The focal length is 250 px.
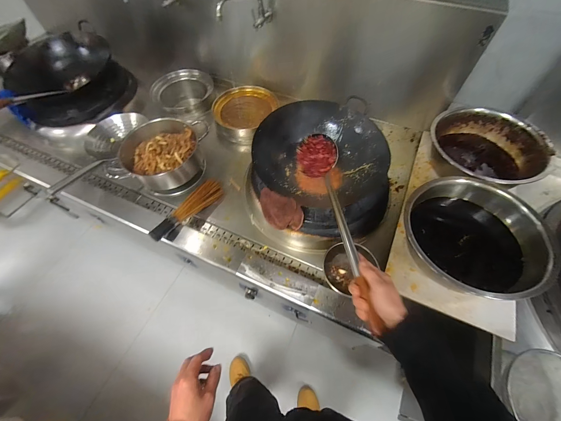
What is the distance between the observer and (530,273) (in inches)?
26.40

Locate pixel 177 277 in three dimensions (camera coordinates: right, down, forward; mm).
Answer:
(-630, 411, 1537)

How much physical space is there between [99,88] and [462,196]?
149.7cm

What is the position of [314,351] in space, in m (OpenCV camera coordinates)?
(0.176, 0.726, 1.295)

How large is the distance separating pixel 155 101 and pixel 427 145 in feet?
4.04

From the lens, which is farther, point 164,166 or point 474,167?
point 474,167

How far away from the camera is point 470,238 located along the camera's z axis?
83.6cm

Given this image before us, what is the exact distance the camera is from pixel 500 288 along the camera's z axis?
72.8cm

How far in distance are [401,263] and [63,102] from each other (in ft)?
4.74

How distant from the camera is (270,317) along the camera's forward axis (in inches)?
56.86

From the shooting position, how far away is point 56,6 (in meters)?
1.50

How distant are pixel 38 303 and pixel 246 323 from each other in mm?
1302

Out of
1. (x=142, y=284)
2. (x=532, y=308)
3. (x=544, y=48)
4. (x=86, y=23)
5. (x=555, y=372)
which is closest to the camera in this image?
(x=555, y=372)

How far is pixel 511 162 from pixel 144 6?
2.06m

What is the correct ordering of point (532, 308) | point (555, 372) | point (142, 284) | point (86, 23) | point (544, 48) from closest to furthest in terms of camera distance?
point (555, 372) → point (532, 308) → point (544, 48) → point (86, 23) → point (142, 284)

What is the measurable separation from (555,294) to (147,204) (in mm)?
1324

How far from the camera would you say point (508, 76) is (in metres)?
1.16

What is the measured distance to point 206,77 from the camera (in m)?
1.25

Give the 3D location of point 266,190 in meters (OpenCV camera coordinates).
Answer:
(-0.039, -0.055, 0.711)

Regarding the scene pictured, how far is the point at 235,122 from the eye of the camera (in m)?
1.13

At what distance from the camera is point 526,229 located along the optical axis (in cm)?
68.9

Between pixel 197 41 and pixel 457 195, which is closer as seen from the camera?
pixel 457 195

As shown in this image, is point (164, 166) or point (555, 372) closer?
point (555, 372)
